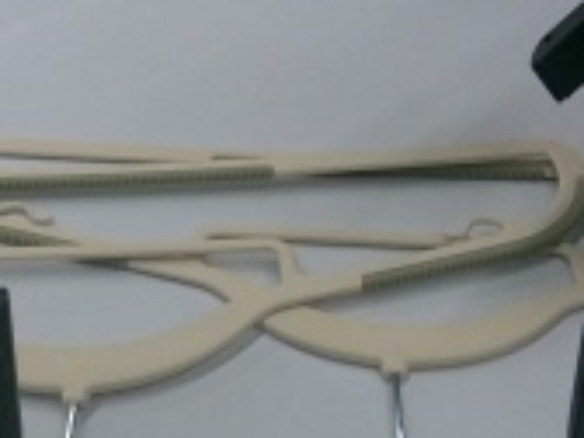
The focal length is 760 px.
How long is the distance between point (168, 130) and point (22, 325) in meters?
0.142

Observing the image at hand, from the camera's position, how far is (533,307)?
286 mm

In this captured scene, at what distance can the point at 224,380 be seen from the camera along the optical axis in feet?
0.828

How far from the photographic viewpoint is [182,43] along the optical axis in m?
0.453

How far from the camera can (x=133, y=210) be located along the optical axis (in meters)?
0.325

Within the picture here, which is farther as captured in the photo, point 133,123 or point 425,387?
point 133,123

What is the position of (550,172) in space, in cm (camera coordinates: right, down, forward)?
(11.8, -2.1, 35.9)

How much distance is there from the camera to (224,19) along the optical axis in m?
0.484

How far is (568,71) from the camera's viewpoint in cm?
29.6

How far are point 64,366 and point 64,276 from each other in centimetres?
4.9

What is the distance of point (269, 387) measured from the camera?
0.823ft

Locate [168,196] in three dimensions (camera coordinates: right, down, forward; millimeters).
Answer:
(-55, -10, 333)

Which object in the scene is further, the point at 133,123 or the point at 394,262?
the point at 133,123

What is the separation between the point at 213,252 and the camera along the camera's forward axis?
0.304 metres

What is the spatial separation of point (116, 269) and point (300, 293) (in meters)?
0.074

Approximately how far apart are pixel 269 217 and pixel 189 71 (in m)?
0.140

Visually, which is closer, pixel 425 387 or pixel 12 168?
pixel 425 387
